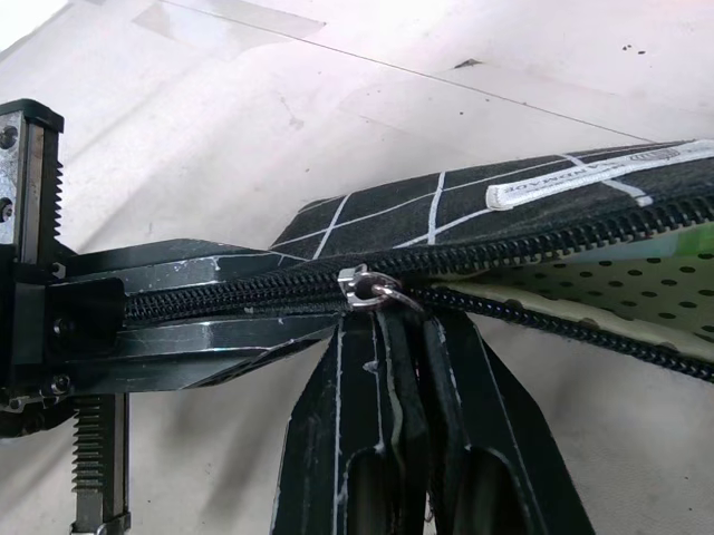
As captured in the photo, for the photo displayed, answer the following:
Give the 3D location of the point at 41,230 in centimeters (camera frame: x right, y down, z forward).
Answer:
(-7.7, -1.0, 10.6)

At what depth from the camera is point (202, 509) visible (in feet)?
0.497

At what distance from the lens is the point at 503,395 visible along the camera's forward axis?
6.4cm

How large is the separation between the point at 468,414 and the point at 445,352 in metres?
0.011

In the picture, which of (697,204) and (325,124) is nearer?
(697,204)

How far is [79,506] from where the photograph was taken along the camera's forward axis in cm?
12.6

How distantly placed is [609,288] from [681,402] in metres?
0.071

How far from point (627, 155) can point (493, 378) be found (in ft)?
0.176

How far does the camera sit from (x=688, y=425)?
0.124 metres

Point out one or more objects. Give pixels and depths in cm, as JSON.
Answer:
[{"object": "white label", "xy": [591, 178], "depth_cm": 7.9}]

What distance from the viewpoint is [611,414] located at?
0.428 feet

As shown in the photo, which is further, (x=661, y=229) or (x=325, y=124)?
(x=325, y=124)

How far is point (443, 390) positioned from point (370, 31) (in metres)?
0.266

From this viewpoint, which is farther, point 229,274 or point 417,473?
point 229,274

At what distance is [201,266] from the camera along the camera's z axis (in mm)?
94

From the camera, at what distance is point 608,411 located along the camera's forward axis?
0.430 feet

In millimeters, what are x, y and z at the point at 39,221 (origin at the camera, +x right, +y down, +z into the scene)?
(-77, -12, 106)

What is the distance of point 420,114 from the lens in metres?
0.223
